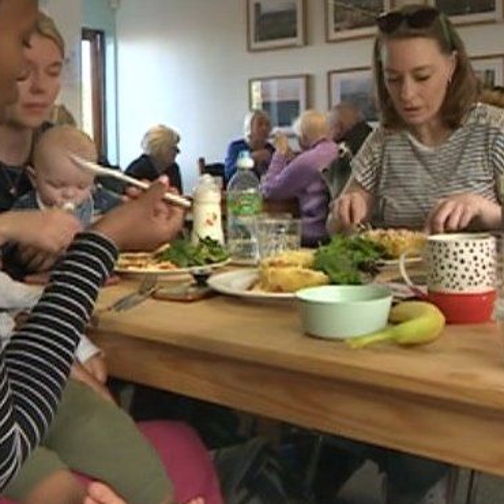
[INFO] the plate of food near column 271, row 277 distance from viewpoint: 108.5cm
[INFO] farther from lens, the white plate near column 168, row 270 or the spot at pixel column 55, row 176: The spot at pixel column 55, row 176
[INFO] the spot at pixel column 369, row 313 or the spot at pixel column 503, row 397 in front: The spot at pixel column 503, row 397
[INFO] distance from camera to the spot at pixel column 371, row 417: 85.1cm
